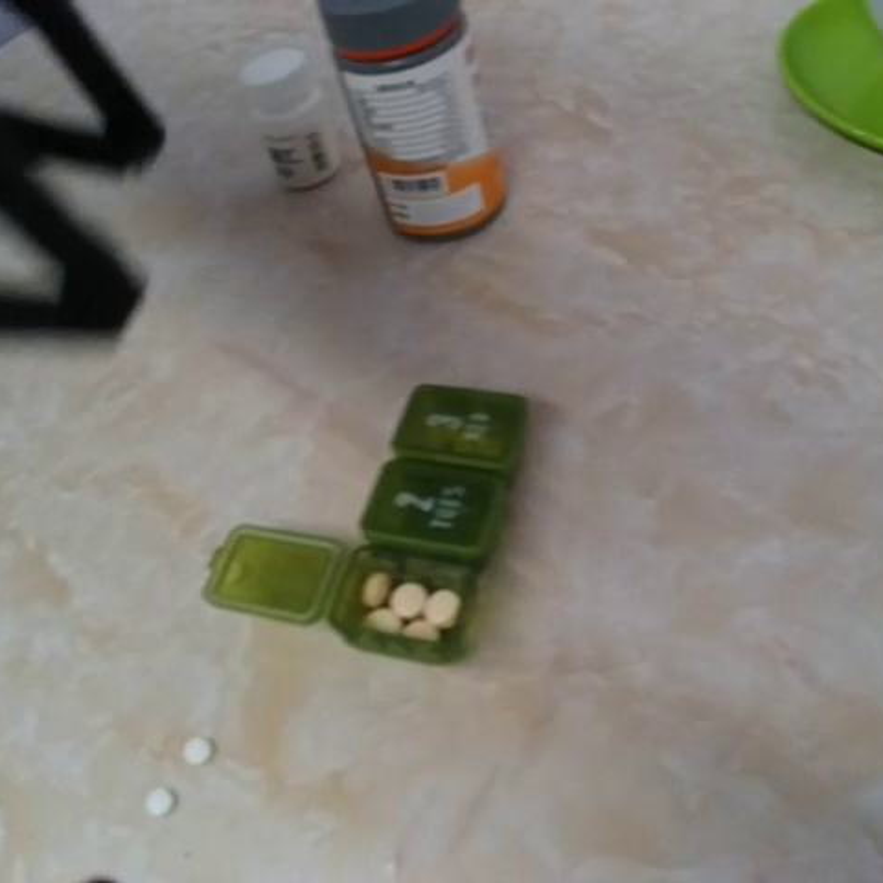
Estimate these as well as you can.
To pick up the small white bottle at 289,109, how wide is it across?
Around 32 millimeters, I'd say.

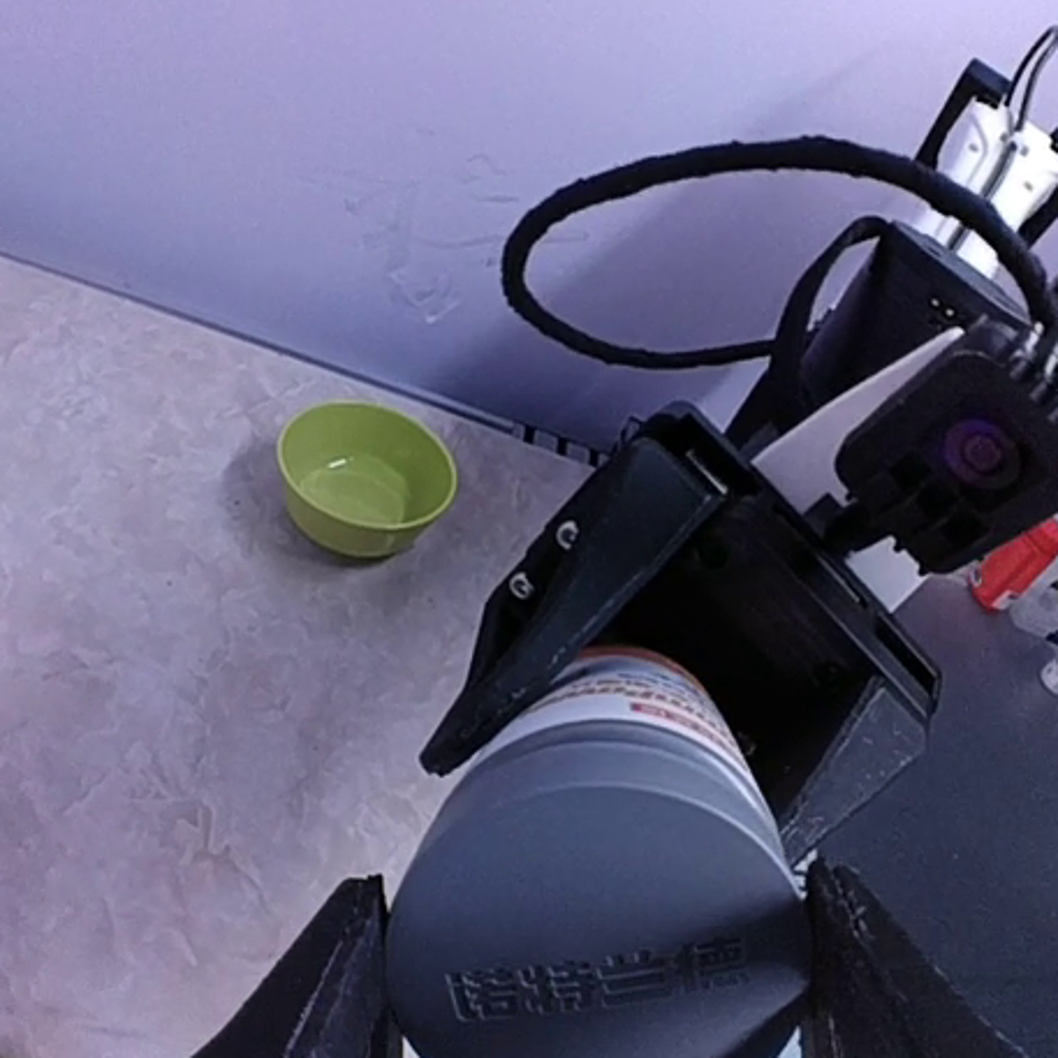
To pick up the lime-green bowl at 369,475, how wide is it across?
Around 109 millimeters, I'd say.

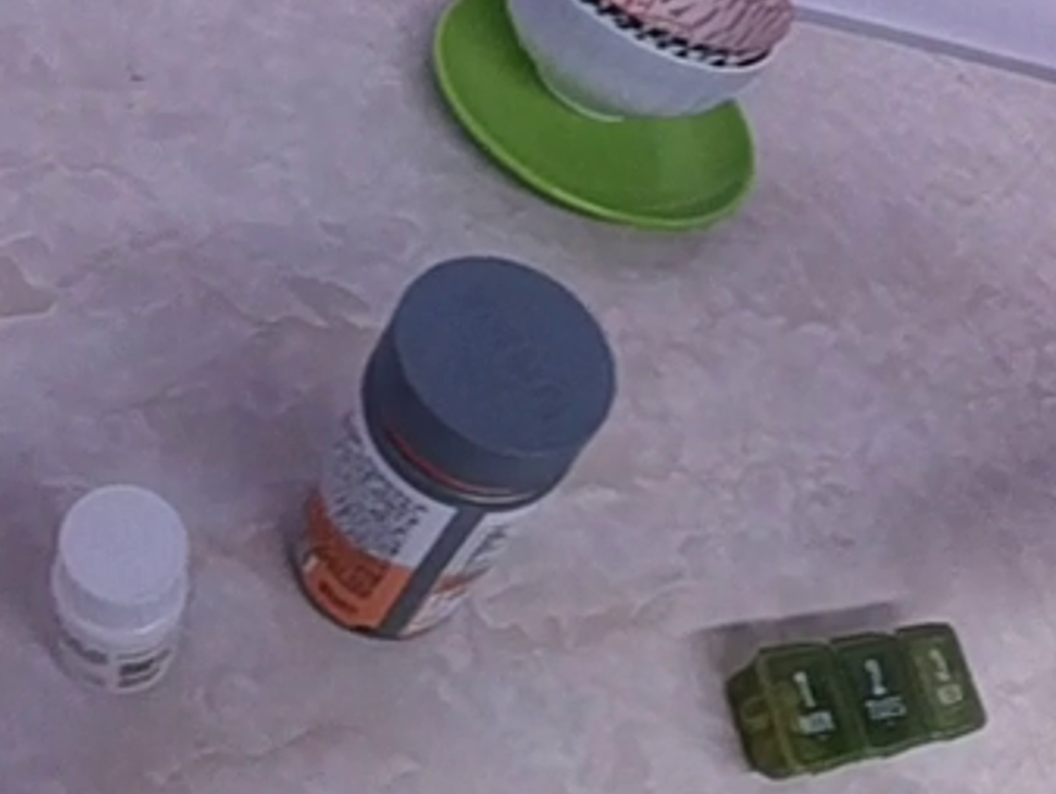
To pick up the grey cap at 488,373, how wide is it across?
Around 48 millimeters, I'd say.

